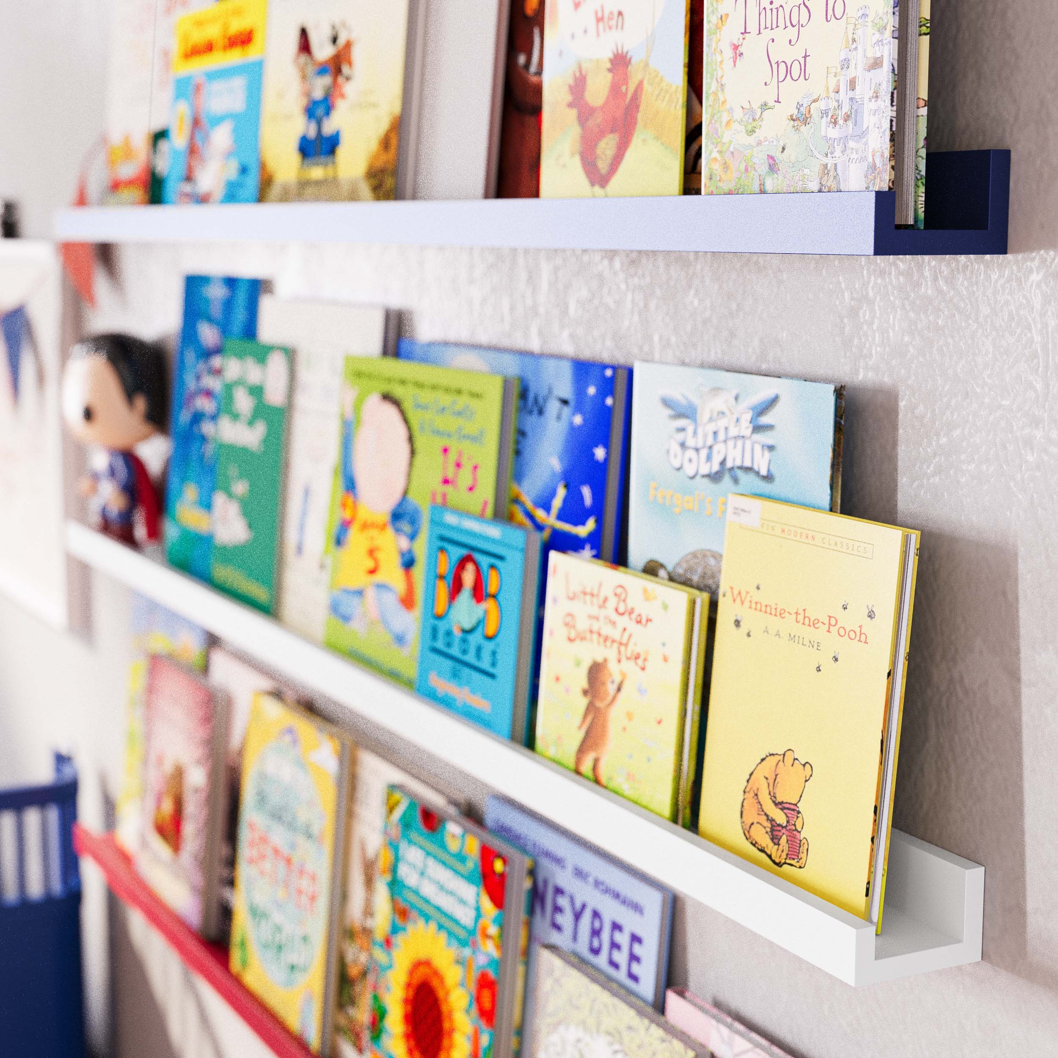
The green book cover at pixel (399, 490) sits 1.41 meters from the camera.
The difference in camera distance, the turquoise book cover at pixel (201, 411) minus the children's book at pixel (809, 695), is 0.62 meters.
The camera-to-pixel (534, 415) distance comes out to 1.30 meters.
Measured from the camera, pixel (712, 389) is 1.16 meters away.
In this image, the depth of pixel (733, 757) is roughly 1.13 meters.
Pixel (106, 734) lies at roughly 2.04 meters from the camera.
